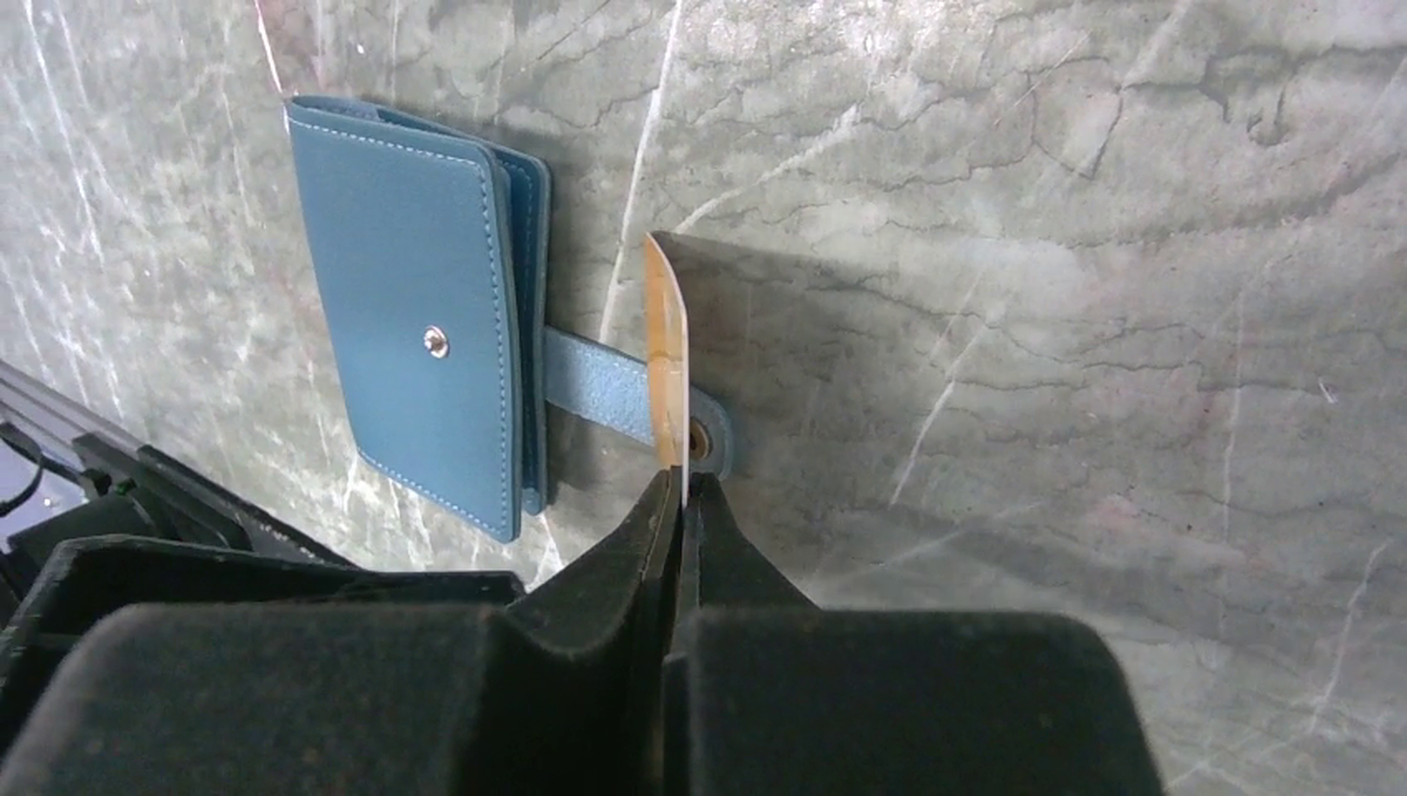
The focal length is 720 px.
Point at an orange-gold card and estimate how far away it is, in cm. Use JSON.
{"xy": [666, 319], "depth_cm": 15.3}
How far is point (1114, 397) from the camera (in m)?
0.12
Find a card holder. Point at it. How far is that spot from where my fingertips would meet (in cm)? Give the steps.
Where the fingertips would meet: pixel (688, 485), depth ~ 14.9 cm
Card holder: pixel (427, 203), depth ~ 16.5 cm
Forward = object depth - fingertip depth = 16.5 - 14.9 = 1.6 cm
Right of the fingertips ~ -6.1 cm
Down from the fingertips ~ -6.3 cm
Distance = sqrt(forward**2 + right**2 + down**2) = sqrt(1.6**2 + (-6.1)**2 + (-6.3)**2) = 8.9 cm
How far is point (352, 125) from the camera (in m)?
0.17
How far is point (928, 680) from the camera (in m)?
0.03
